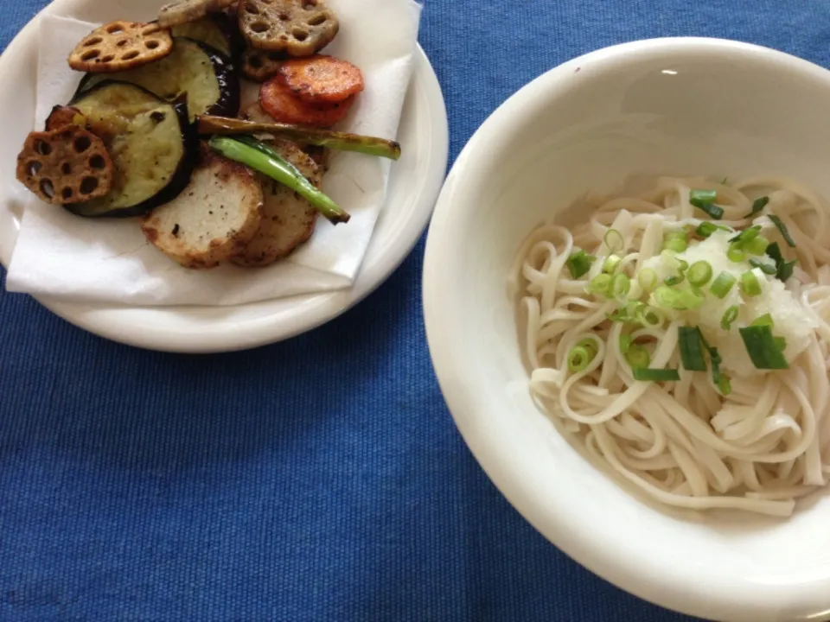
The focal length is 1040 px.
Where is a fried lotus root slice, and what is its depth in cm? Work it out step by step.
Pixel: (120, 47)
Edges: (69, 58), (171, 37)
Apparent size = √((171 − 69)² + (58 − 37)²) = 104 px
Actual size ≈ 4.4 cm
Distance = focal length × actual size ÷ apparent size = 1040 × 4.4 ÷ 104 = 44.0 cm
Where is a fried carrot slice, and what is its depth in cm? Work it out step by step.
Pixel: (299, 107)
Edges: (259, 98), (345, 117)
Apparent size = √((345 − 259)² + (117 − 98)²) = 88 px
Actual size ≈ 3.7 cm
Distance = focal length × actual size ÷ apparent size = 1040 × 3.7 ÷ 88 = 43.7 cm
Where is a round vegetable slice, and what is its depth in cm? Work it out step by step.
Pixel: (185, 79)
Edges: (86, 75), (239, 84)
Apparent size = √((239 − 86)² + (84 − 75)²) = 153 px
Actual size ≈ 6.4 cm
Distance = focal length × actual size ÷ apparent size = 1040 × 6.4 ÷ 153 = 43.5 cm
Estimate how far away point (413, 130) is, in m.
0.438
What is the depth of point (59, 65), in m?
0.444
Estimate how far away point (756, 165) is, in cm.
38.2
